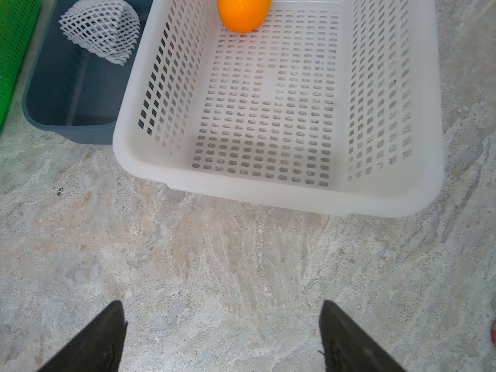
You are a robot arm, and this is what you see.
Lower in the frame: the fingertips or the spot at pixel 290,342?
The spot at pixel 290,342.
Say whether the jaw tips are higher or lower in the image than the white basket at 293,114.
Lower.
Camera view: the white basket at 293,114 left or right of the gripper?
Right.
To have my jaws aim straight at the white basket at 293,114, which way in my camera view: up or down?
Up.
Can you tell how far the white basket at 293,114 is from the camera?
30.0 centimetres.
